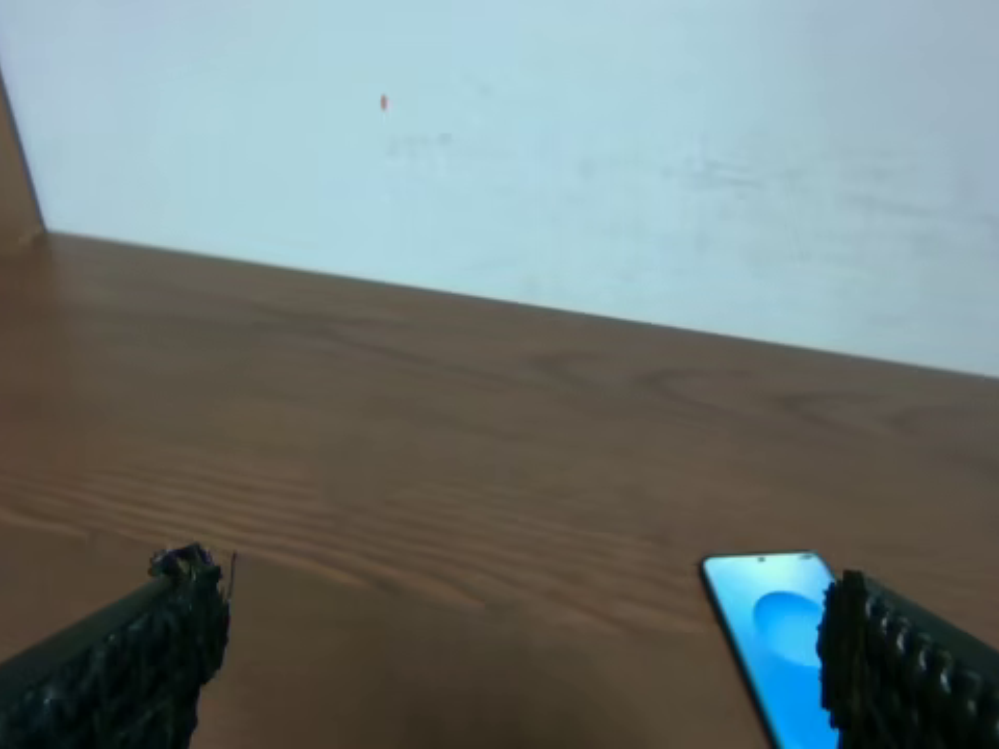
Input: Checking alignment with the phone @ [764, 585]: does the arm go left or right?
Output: right
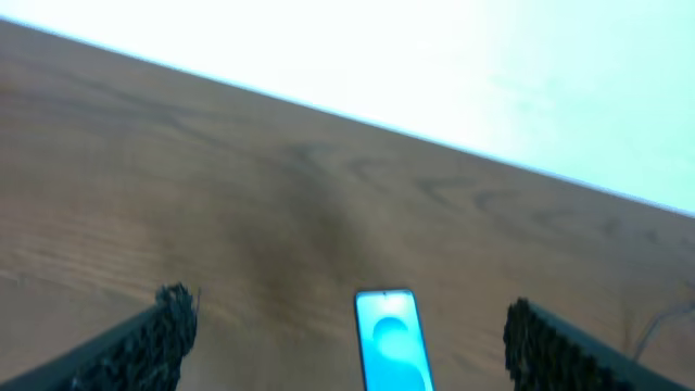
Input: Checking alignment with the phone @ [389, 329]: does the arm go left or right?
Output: right
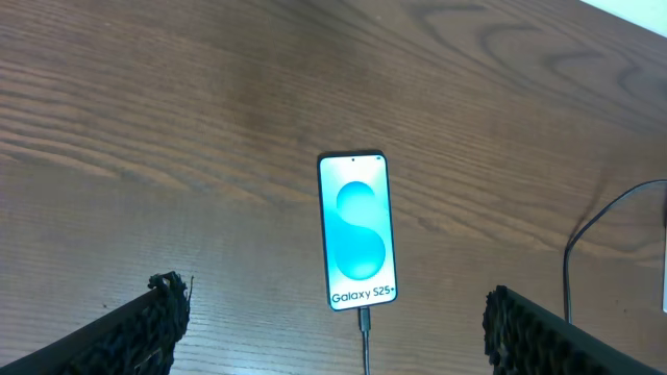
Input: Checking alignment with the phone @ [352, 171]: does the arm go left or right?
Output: right
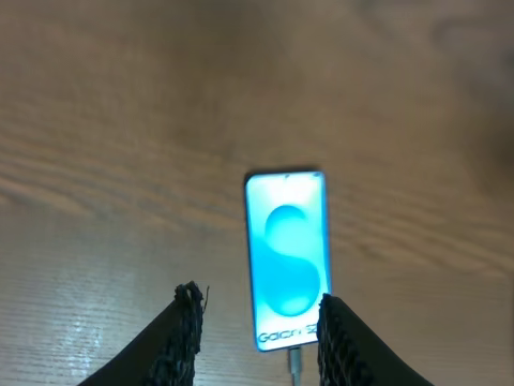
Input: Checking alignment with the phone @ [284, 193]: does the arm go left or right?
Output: right
